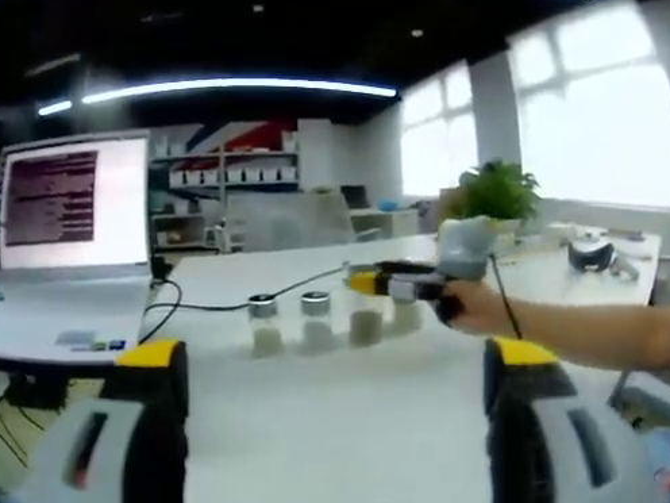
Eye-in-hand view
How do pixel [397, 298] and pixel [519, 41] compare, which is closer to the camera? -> pixel [397, 298]
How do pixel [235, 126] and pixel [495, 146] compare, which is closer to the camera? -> pixel [495, 146]
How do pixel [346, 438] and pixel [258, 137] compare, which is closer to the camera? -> pixel [346, 438]
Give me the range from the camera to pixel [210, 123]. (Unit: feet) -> 14.9 feet
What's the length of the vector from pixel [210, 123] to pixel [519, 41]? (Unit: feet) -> 16.7 feet
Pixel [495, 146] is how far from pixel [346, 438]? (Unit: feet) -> 10.4 feet
